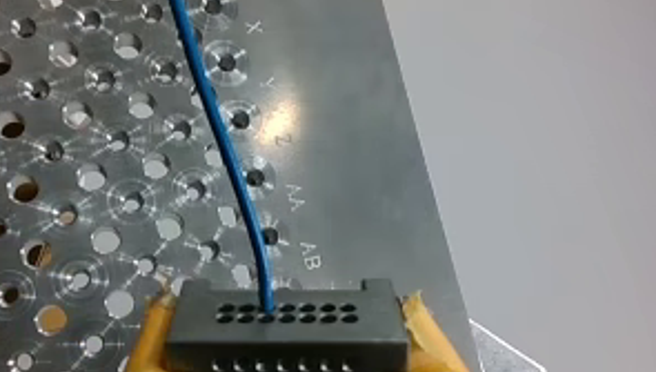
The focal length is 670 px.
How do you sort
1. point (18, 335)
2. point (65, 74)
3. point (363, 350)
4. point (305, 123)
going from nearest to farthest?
point (363, 350) → point (18, 335) → point (65, 74) → point (305, 123)

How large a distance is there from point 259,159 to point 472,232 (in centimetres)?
9.8

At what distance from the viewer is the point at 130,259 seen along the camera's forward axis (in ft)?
0.66

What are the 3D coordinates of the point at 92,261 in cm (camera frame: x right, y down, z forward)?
(-7.1, 2.3, 19.7)

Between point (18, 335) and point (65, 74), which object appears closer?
point (18, 335)

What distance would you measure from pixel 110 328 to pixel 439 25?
24.0 cm

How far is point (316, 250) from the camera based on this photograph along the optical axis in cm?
22.0

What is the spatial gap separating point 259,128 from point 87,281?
0.07m

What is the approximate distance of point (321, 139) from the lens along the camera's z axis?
0.23 meters

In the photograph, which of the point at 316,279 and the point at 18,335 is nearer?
the point at 18,335

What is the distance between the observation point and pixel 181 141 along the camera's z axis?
0.21 m

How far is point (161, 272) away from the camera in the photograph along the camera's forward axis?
0.20 metres

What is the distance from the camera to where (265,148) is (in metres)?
0.22

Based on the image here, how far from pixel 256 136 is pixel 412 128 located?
57 millimetres

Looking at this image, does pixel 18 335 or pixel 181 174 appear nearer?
pixel 18 335

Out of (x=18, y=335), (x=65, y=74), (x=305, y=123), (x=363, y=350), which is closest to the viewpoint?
(x=363, y=350)

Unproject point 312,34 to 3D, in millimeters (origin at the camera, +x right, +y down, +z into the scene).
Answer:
(-6, -52, 236)

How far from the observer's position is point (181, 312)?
0.405ft

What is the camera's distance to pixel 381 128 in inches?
9.32

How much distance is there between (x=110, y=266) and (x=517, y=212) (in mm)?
168

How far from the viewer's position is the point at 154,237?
20.4cm

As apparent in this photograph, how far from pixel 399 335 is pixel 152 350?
45mm

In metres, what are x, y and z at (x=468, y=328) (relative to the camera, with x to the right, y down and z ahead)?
(0.047, 0.048, 0.229)
